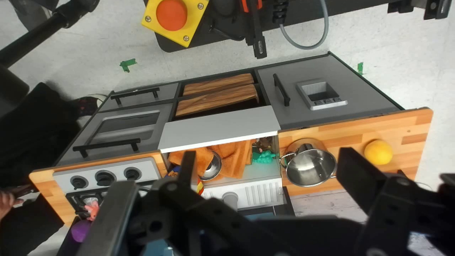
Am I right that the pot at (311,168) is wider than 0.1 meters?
yes
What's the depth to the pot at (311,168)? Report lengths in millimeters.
757
